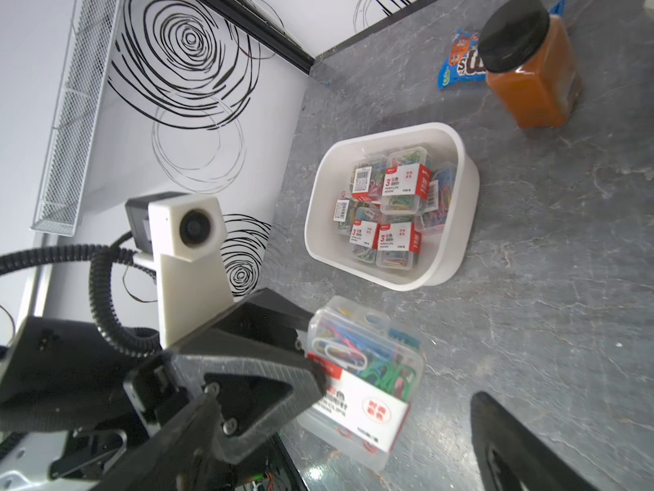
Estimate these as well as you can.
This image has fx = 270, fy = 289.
Input: With the storage box at (467, 213) as zero, what's the depth of pixel (432, 325)?
a) 42 millimetres
b) 30 millimetres
Output: a
Input: Please report the distance between the lens and pixel (399, 340).
a) 29 millimetres
b) 120 millimetres
c) 59 millimetres
Output: b
Input: How much distance separates the camera from pixel (36, 182)?
a) 515 millimetres
b) 781 millimetres
c) 1186 millimetres
d) 1800 millimetres
Output: a
Input: Would pixel (568, 192) be farther from the viewpoint than pixel (131, 75)?
a) Yes
b) No
Output: b
Input: Looking at this photo, what's the depth of pixel (283, 291)?
a) 1231 millimetres
b) 592 millimetres
Output: b
Input: Where along the depth axis is pixel (162, 45), counting from the camera?
a) 326 millimetres
b) 575 millimetres
Output: b
